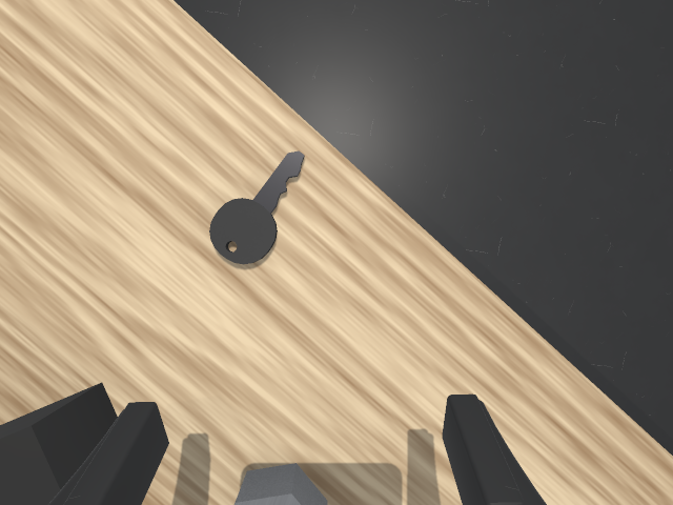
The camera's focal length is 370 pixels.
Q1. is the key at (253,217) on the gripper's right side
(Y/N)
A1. N

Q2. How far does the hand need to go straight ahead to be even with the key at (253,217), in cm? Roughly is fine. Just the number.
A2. 6

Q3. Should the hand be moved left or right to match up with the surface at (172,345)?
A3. left

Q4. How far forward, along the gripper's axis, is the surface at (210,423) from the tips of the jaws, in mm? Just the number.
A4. 30

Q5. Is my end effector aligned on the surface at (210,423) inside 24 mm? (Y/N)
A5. N

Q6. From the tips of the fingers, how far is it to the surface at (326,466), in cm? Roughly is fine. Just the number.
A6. 6

